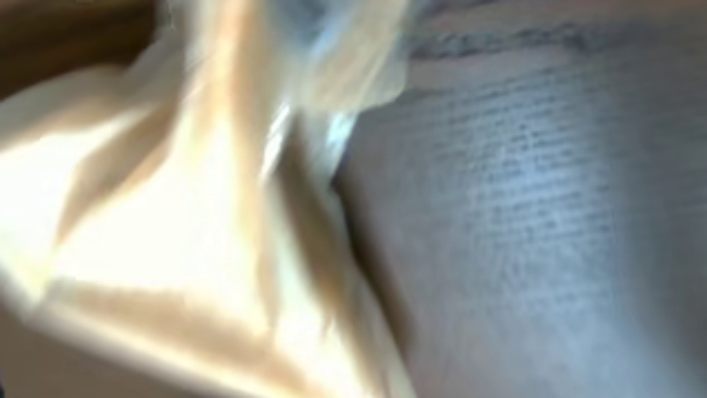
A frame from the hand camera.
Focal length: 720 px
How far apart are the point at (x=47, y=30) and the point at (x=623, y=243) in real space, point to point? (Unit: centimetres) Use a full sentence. The point at (x=623, y=243) lies at a distance from the point at (x=47, y=30) of about 17.0 centimetres.
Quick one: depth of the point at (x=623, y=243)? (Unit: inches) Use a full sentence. The camera is separated from the point at (x=623, y=243) by 8.0 inches.
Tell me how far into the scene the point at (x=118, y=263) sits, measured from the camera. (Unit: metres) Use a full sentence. The range from the camera to the point at (x=118, y=263) is 0.177 metres.
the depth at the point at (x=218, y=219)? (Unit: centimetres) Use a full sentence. The point at (x=218, y=219) has a depth from the camera of 15.6 centimetres.
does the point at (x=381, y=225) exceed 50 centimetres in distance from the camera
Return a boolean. false
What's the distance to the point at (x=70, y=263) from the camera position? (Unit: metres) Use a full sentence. From where the picture was taken, the point at (x=70, y=263) is about 0.181 metres away.
